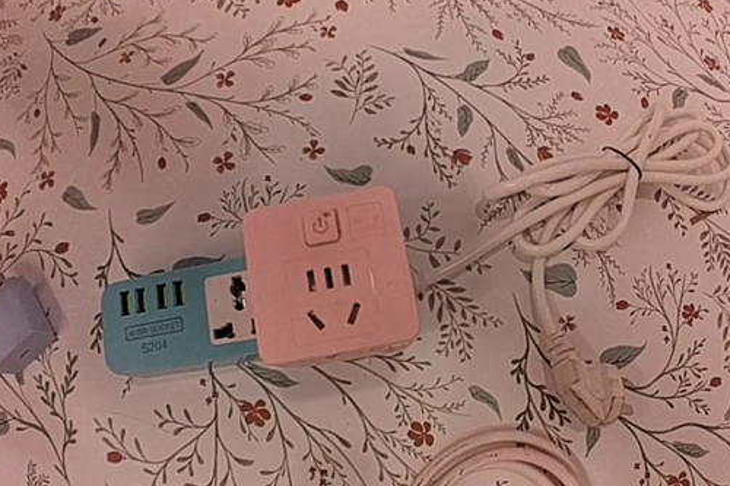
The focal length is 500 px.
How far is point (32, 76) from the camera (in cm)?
28.5
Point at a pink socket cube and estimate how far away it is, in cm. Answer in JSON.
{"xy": [330, 283], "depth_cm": 17.6}
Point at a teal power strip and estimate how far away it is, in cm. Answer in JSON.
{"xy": [178, 320], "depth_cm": 22.8}
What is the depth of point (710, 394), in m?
0.270
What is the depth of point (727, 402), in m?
0.270
